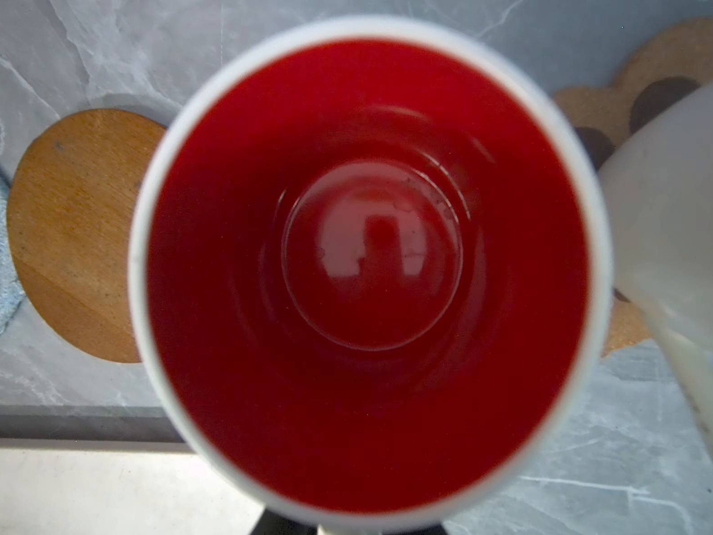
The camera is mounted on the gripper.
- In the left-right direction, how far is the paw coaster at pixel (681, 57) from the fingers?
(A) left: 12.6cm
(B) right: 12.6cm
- B
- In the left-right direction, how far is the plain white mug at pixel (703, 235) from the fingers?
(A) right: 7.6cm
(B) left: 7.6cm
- A
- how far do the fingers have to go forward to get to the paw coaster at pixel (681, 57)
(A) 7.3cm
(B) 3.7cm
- A
